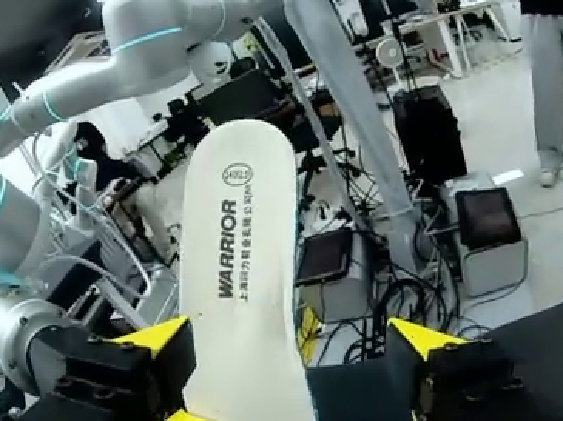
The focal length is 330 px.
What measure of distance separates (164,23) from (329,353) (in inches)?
44.32

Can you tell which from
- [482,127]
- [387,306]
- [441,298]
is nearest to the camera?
[441,298]

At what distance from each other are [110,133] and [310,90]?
442.4cm

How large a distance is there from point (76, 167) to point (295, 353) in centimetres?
170.8

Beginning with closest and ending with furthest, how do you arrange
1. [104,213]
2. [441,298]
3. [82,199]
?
[441,298]
[82,199]
[104,213]

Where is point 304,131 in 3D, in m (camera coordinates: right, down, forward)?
(0.156, -0.538, 2.182)

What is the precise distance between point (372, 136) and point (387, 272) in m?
0.569

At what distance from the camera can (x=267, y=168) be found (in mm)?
172

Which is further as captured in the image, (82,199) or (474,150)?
(474,150)

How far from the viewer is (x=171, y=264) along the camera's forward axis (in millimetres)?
2486

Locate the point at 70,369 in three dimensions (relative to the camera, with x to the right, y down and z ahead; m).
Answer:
(-0.056, 0.042, 0.065)

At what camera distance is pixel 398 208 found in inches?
41.13

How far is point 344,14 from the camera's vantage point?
0.786 metres

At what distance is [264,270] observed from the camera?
6.45 inches

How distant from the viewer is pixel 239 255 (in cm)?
17.0

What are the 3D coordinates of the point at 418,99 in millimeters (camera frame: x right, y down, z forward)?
(565, -460, 1210)

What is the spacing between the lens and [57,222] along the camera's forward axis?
5.548 ft

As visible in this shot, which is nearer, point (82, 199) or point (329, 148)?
point (329, 148)

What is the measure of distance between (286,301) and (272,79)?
1600 millimetres

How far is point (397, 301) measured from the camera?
110.6 cm

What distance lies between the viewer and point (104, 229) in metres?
1.736

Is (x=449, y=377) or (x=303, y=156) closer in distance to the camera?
(x=449, y=377)

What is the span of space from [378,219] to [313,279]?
0.386 metres
